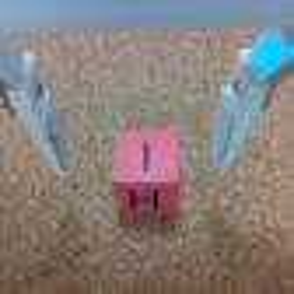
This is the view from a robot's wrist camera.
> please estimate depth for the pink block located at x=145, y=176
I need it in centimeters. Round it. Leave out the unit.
19
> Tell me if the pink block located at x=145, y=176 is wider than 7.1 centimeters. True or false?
False
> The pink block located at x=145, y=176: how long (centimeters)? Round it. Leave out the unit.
5
